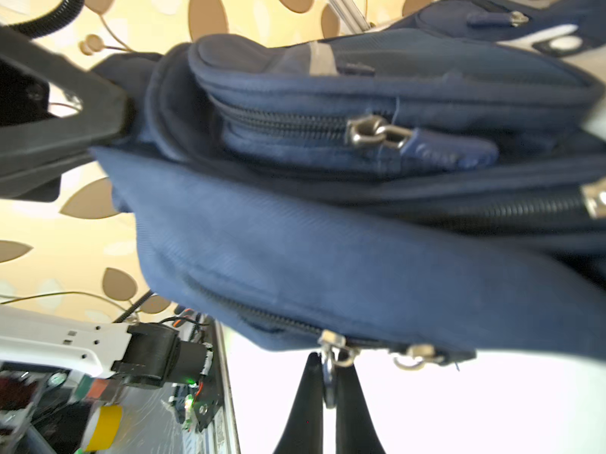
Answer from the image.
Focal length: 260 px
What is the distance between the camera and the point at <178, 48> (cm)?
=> About 11 cm
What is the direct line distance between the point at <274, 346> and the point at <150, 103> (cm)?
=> About 9 cm
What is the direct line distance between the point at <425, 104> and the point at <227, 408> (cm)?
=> About 47 cm
